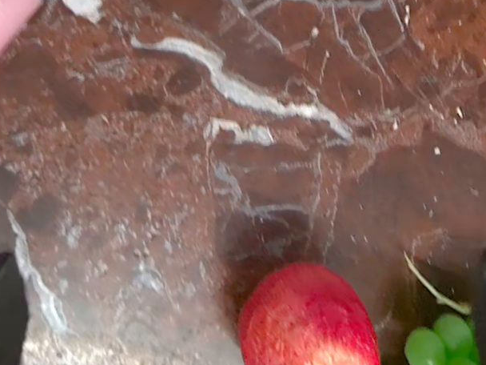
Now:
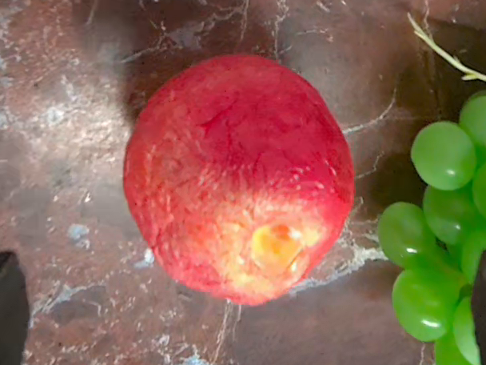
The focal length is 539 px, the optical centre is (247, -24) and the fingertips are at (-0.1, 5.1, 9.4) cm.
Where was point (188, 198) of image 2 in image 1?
[297, 345]
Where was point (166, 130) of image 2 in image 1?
[281, 303]
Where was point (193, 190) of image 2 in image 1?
[301, 341]
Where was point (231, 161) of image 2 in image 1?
[323, 326]
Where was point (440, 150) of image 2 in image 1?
[423, 347]
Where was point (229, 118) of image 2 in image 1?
[320, 299]
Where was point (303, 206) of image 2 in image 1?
[359, 359]
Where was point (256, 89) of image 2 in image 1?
[331, 284]
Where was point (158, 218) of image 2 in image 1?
[271, 361]
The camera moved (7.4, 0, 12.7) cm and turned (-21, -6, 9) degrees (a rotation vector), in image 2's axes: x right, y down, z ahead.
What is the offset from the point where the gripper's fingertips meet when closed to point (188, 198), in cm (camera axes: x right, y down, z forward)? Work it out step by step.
Match in image 1: (297, 345)
Lens distortion: small
Corrected for the turn = (297, 345) rotated by (21, 6, -9) degrees = (379, 95)
Parallax in x = 379 - 188 = 191 px
Pixels from centre = 379 - 247 = 132 px
Depth = (focal length * move right - pixels from centre * move ahead) / parallax = (539 * 7.4 - 132 * 12.7) / 191 = (3988.6 - 1676.4) / 191 = 2312.2 / 191 = 12.1 cm
Right of the camera: about -1.3 cm
Down from the camera: about 4.6 cm
Offset = (right, down, depth) - fingertips = (-1.3, 4.6, 12.1) - (-0.1, 5.1, 9.4) = (-1.2, -0.5, 2.7) cm
Between the fingers? no
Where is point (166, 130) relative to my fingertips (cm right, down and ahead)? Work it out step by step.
Match in image 1: (281, 303)
Lens distortion: small
Corrected for the turn = (281, 303) rotated by (21, 6, -9) degrees = (361, 65)
Parallax in x = 361 - 166 = 195 px
Pixels from centre = 361 - 247 = 114 px
Depth = (focal length * move right - pixels from centre * move ahead) / parallax = (539 * 7.4 - 114 * 12.7) / 195 = (3988.6 - 1447.8) / 195 = 2540.8 / 195 = 13.0 cm
Right of the camera: about -1.9 cm
Down from the camera: about 3.5 cm
Offset = (right, down, depth) - fingertips = (-1.9, 3.5, 13.0) - (-0.1, 5.1, 9.4) = (-1.8, -1.6, 3.6) cm
Between the fingers? no
